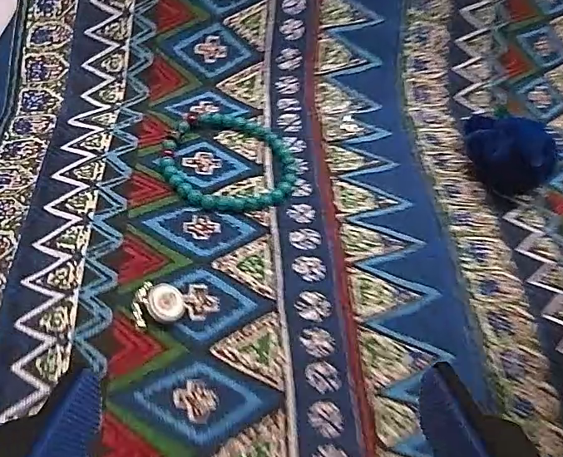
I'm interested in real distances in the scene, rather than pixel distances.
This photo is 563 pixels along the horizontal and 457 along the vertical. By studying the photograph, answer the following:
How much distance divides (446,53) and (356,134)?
0.087 m

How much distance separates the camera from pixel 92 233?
189 millimetres

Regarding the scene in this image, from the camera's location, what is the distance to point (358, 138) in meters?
0.250

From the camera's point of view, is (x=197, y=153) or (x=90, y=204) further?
(x=197, y=153)

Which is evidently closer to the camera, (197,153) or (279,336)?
(279,336)

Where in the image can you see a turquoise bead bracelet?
[234, 160]

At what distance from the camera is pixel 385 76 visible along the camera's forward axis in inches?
10.74

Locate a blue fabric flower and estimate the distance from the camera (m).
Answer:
(509, 154), 0.218 m

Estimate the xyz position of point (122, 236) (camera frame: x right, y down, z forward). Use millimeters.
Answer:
(-61, 3, 191)

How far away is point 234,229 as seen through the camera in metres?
0.202

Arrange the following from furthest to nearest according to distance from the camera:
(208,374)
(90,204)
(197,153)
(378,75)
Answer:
(378,75)
(197,153)
(90,204)
(208,374)

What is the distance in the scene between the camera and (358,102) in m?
0.266

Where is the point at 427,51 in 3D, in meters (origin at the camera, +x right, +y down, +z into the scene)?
(0.085, -0.103, 0.277)

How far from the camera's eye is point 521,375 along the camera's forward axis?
176mm

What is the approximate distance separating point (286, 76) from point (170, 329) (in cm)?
15.2

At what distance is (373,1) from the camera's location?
0.265 meters

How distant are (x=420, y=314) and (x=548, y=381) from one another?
0.198ft

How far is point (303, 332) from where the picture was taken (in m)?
0.176

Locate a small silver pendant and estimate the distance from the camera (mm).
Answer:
[167,304], 168 mm

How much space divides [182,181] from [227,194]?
20mm
